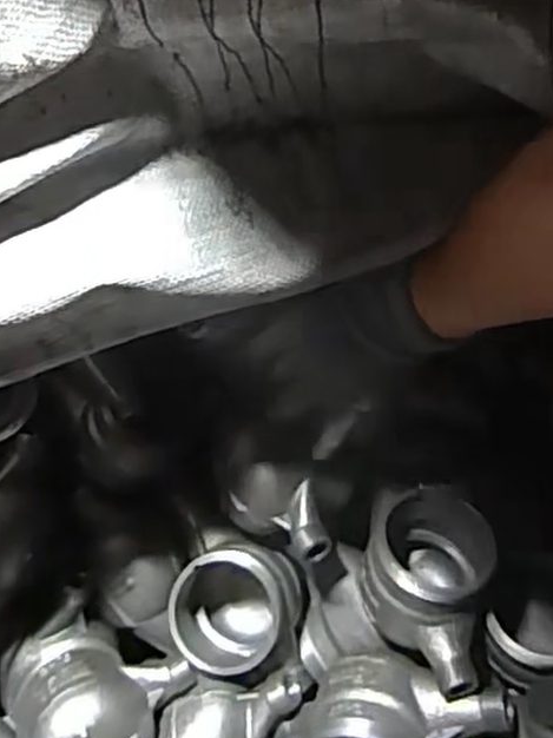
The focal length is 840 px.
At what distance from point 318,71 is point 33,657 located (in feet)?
1.535

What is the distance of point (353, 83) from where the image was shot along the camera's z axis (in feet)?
1.420

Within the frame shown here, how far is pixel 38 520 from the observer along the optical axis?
25.76 inches

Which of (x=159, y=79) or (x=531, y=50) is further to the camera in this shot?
(x=159, y=79)

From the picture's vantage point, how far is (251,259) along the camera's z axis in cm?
42.0

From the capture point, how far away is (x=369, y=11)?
34.2 cm

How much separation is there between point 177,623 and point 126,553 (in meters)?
0.070

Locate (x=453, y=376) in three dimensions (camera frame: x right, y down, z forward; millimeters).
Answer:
(130, 5, 617)

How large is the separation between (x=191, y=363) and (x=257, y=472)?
0.392 feet

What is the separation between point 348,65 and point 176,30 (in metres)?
0.106

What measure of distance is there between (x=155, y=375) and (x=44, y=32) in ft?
1.209

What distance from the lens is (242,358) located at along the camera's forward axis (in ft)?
2.101

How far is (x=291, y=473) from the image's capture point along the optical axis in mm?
611

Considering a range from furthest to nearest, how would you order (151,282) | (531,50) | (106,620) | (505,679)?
(106,620) → (505,679) → (151,282) → (531,50)

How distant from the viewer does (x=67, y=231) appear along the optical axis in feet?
1.348

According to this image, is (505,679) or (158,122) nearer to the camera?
(158,122)

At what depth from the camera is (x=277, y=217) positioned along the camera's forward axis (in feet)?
1.425

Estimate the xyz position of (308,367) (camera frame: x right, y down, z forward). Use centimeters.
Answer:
(2.2, -0.2, 57.9)

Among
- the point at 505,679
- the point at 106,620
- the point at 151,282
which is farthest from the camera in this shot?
the point at 106,620

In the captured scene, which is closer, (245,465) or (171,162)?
(171,162)

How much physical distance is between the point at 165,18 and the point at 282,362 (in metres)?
0.296

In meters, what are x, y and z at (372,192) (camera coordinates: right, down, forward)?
(0.050, -0.093, 0.434)

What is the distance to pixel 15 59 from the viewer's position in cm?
35.1
